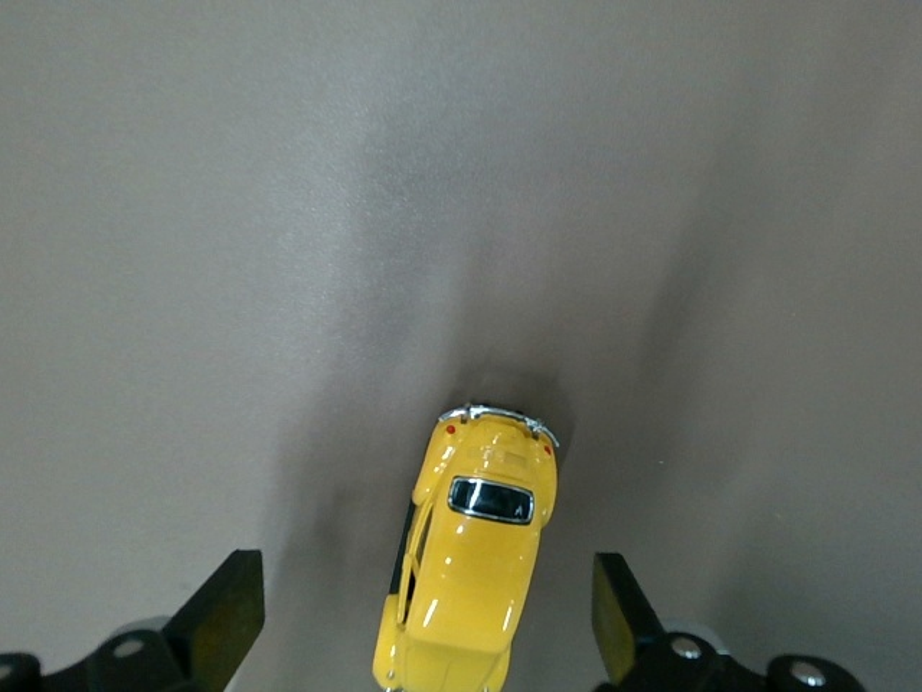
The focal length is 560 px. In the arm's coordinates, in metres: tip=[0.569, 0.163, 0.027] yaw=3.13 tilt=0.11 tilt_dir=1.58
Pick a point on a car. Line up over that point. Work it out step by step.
Car: pixel (484, 493)
Spot straight below the gripper: (430, 563)
Gap right in the picture ≈ 0.017 m
Gap up in the picture ≈ 0.020 m
Picture right, in the arm's axes = (cos(yaw), sin(yaw)) = (cos(3.13), sin(3.13)) = (-1.000, 0.012)
Picture up, in the arm's axes = (-sin(yaw), cos(yaw)) = (-0.012, -1.000)
Move = gap right × picture right + gap up × picture up = 0.017 × (-1.000, 0.012) + 0.020 × (-0.012, -1.000) = (-0.017, -0.020) m
New position = tip + move = (0.569, 0.163) + (-0.017, -0.020) = (0.552, 0.143) m
Distance to move = √((-0.017)² + (-0.020)²) = 0.026 m
Lined up to begin with (within 0.02 m)? 0.026 ≥ 0.02, so no
